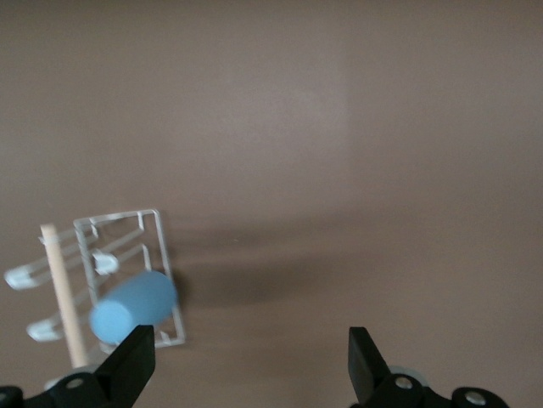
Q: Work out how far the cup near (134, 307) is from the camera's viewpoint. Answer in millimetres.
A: About 405 mm
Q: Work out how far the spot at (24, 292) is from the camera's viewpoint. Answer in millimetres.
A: About 545 mm
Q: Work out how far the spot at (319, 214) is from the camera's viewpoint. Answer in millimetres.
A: About 535 mm
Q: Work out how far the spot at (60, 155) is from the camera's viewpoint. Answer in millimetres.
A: About 514 mm
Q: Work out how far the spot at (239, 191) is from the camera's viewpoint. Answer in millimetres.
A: About 527 mm
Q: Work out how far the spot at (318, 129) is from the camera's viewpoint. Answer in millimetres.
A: About 515 mm
